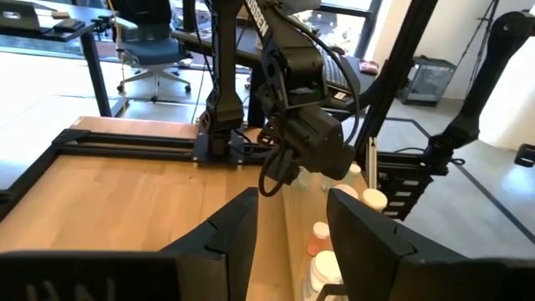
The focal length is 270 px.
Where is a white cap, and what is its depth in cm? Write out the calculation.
Pixel: (374, 197)
Opposite edges: (363, 193), (386, 205)
Size in the image = √((386 − 363)² + (205 − 193)²) = 26 px
Actual size ≈ 4.6 cm
Depth = focal length × actual size / size in the image = 270 × 4.6 / 26 = 47.8 cm
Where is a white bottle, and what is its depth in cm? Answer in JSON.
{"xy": [323, 274], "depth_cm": 34.0}
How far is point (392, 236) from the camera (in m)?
0.066
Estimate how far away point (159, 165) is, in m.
0.642
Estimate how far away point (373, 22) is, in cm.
318.4
